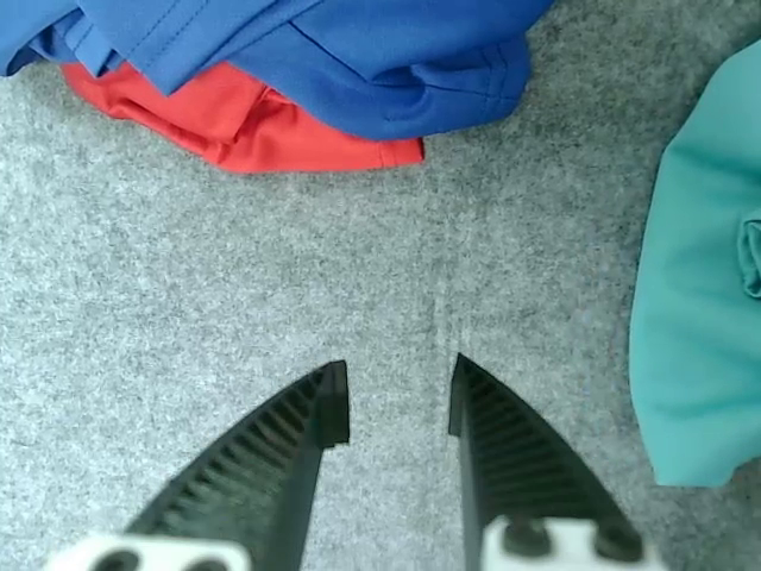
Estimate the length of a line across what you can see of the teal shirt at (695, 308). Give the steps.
Physical span ~ 15.2 cm
Opposite edges: (695, 107), (695, 485)
Span in the image = 485 - 107 = 378 px
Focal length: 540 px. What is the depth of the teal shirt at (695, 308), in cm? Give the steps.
Depth = focal length * physical span / span in the image = 540 * 15.2 / 378 = 21.7 cm
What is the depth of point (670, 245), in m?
0.215
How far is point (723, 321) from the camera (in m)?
0.214
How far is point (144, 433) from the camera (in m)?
0.264
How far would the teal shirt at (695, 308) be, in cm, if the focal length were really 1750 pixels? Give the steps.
Depth = focal length * physical span / span in the image = 1750 * 15.2 / 378 = 70.4 cm
